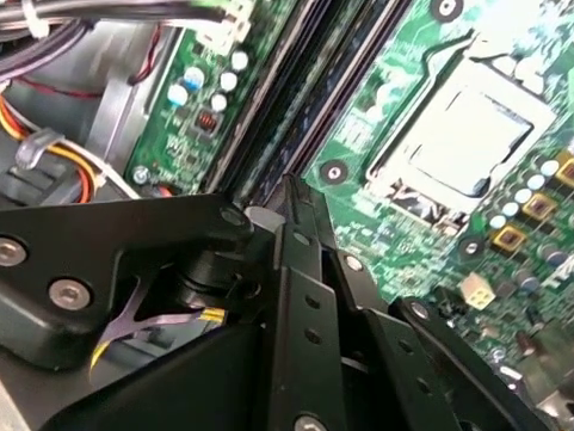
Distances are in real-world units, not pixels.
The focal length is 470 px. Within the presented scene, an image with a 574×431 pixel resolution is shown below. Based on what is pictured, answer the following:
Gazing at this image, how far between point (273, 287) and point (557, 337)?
0.671 feet

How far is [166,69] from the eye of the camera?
19.4cm

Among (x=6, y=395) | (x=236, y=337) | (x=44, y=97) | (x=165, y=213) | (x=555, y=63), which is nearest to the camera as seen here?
(x=6, y=395)

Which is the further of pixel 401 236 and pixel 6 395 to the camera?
pixel 401 236

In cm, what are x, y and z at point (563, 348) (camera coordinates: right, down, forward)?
(13.5, 6.5, 23.4)

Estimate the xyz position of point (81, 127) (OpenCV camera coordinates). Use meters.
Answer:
(-0.095, -0.041, 0.214)

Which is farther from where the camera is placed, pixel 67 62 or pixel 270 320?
pixel 67 62

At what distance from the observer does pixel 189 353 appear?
7.7 centimetres

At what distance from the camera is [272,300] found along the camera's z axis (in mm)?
94

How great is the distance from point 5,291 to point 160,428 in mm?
30

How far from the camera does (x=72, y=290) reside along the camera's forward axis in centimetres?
7.3

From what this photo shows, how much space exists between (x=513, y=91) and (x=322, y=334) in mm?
144

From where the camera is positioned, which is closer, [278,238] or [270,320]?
[270,320]

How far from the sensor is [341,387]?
0.08 meters

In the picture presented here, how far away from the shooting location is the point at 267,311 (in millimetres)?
93

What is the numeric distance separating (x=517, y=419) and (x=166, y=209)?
0.09m

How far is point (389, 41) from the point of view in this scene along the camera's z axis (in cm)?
18.1

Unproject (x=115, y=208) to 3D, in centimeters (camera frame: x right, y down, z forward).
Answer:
(-3.6, -0.1, 9.8)

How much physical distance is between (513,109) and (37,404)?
0.614 feet

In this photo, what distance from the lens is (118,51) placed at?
0.655 ft

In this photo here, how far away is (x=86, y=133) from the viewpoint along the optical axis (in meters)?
0.22

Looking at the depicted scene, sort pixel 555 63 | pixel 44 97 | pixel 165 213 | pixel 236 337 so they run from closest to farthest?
pixel 236 337, pixel 165 213, pixel 555 63, pixel 44 97

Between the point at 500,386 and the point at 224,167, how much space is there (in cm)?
12.5
